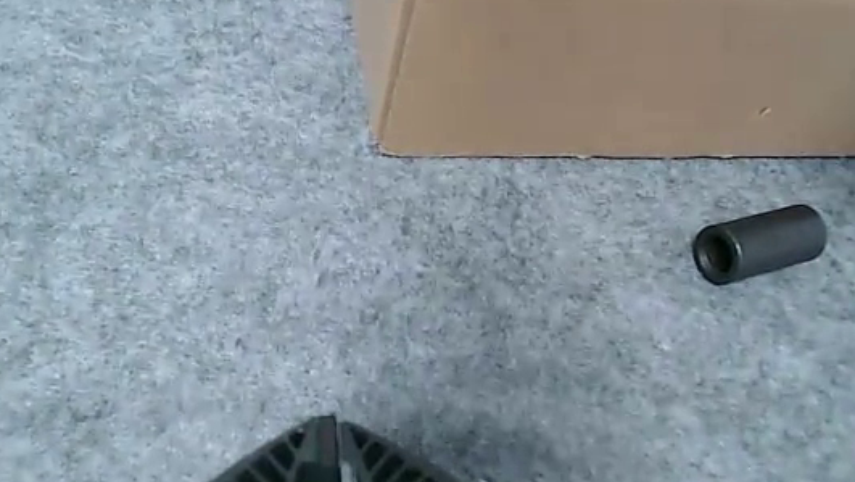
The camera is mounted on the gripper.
Query: Would you mind estimating how wide the sleeve at (x=759, y=242) is? Give it in cm. Roughly is fine.
Result: ~2 cm
Query: How far does the box at (x=643, y=71) lie from the point of view of this shot? Give it in cm. Roughly is fine.
Result: ~21 cm
Query: What is the longest measurement of the sleeve at (x=759, y=242)? Give it in cm. Roughly is fine.
Result: ~4 cm
Query: Let me know the depth of the sleeve at (x=759, y=242). Give it in cm. Roughly is fine.
Result: ~21 cm
